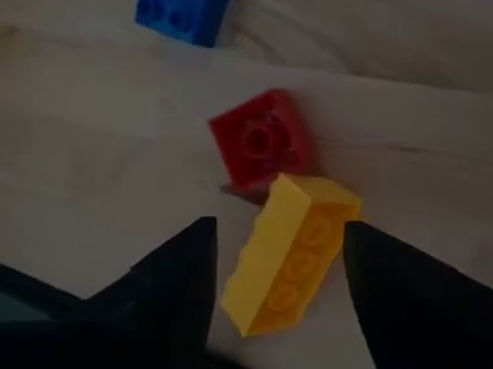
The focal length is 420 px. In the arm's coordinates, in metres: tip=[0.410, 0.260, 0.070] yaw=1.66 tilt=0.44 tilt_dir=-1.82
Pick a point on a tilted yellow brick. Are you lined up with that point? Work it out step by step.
Tilted yellow brick: at (287, 254)
Where the gripper would land: (344, 170)
Offset right in the image ~ -0.012 m
Offset up in the image ~ -0.025 m
Image right, in the arm's axes = (cos(yaw), sin(yaw)) = (cos(1.66), sin(1.66)) = (-0.089, 0.996)
Image up, in the arm's axes = (-sin(yaw), cos(yaw)) = (-0.996, -0.089)
Move = offset right * image right + offset up * image up = -0.012 * (-0.089, 0.996) + (-0.025) * (-0.996, -0.089) = (0.026, -0.010) m
New position = tip + move = (0.410, 0.260) + (0.026, -0.010) = (0.436, 0.250) m
Distance to move = sqrt(0.026**2 + (-0.010)**2) = 0.028 m
Lined up (within 0.02 m)? 0.028 >= 0.02, so no
